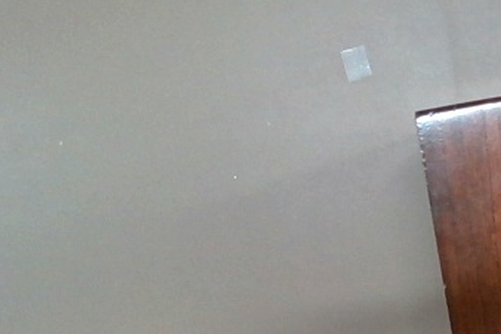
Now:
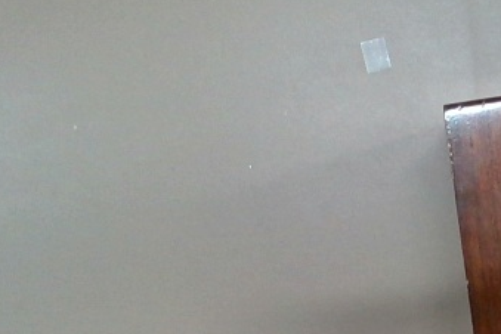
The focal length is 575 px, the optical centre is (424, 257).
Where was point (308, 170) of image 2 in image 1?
[292, 179]
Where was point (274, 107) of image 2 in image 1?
[256, 117]
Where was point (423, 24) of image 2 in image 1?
[402, 31]
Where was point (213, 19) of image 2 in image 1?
[194, 32]
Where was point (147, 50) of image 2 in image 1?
[129, 65]
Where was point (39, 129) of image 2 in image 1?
[25, 145]
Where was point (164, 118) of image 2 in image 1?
[149, 132]
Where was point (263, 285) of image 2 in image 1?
[251, 295]
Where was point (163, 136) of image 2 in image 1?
[148, 149]
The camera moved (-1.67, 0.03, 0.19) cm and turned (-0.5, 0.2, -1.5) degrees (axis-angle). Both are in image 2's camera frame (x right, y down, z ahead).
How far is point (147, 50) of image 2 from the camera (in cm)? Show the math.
Same point in image 1: (129, 65)
Lens distortion: small
Without the rotation = (129, 65) rotated by (0.5, -0.2, 1.5) degrees = (131, 51)
Shift in x = 131 - 147 = -16 px
Pixels from centre = 131 - 424 = -293 px
Depth = (focal length * move right - pixels from centre * move ahead) / shift = (575 * (-1.67) - (-293) * 0.19) / (-16) = (-960.25 - (-55.67)) / (-16) = -904.58 / (-16) = 56.5 cm
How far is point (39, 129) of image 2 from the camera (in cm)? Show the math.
Same point in image 1: (25, 145)
Lens distortion: too large to triangulate
Depth ≈ 57.5 cm
